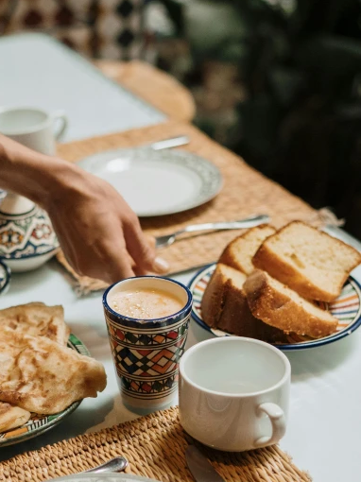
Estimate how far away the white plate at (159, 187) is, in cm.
162.0
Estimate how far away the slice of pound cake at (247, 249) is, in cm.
123.3
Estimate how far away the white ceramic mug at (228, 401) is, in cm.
88.3
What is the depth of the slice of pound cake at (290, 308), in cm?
107.1
